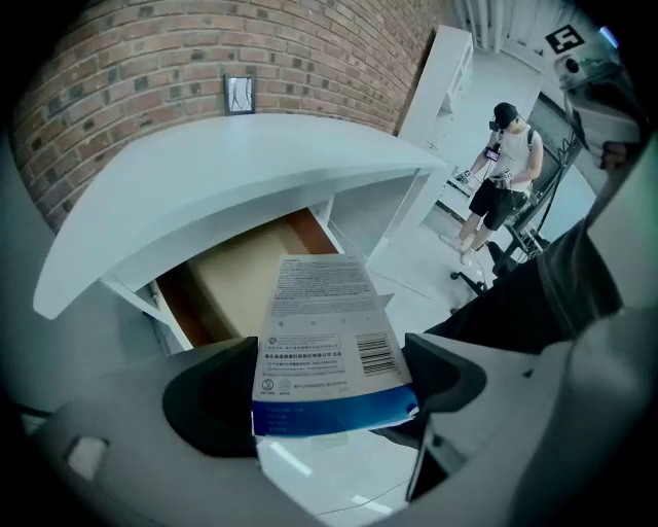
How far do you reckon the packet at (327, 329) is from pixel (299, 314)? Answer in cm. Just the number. 2.2
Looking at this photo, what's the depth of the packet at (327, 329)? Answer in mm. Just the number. 98
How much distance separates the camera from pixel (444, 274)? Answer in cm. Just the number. 121.1
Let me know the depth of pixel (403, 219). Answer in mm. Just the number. 1002
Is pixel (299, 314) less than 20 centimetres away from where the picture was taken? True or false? true
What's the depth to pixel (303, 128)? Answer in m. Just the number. 0.290
